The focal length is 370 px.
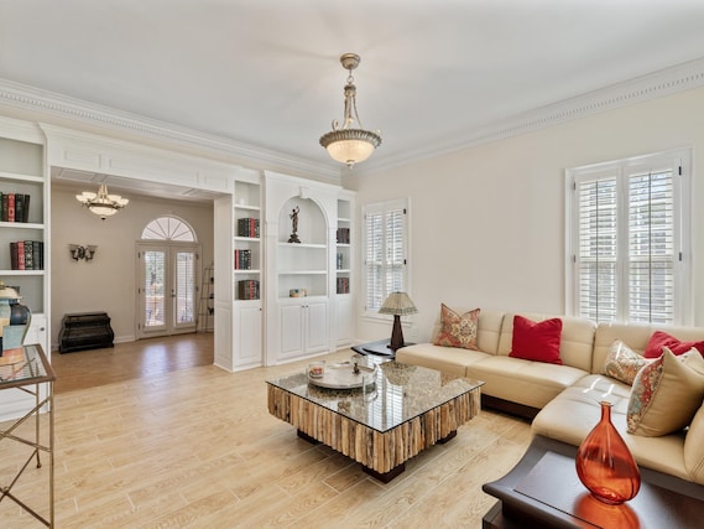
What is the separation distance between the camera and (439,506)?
2.21 meters

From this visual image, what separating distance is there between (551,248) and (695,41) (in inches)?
79.0

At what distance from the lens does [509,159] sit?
444 centimetres

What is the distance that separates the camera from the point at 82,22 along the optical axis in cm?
262

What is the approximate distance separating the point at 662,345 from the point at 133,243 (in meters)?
8.19

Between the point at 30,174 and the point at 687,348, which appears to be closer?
the point at 687,348

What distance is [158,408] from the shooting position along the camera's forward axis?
3.69m

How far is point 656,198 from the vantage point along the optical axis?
345 cm

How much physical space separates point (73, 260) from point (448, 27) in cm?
722

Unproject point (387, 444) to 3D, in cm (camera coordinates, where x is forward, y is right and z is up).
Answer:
(222, 21, -107)

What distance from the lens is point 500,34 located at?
2.79 metres

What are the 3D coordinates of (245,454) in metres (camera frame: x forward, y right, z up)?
(2.80, -0.80, -1.42)

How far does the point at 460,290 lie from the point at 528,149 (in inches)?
73.3

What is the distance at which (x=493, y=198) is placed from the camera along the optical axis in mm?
4573

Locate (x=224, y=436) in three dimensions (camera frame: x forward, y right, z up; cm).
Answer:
(308, -105, -142)

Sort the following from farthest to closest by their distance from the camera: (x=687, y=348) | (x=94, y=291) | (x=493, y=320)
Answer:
(x=94, y=291), (x=493, y=320), (x=687, y=348)

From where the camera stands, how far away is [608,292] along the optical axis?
12.2ft

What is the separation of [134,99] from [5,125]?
3.69 feet

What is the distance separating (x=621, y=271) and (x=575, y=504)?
2.98 m

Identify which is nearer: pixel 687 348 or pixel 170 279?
pixel 687 348

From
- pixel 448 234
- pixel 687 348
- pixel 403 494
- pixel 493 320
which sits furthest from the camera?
pixel 448 234

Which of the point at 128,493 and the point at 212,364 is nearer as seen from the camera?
the point at 128,493

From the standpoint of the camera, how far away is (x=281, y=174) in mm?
5550
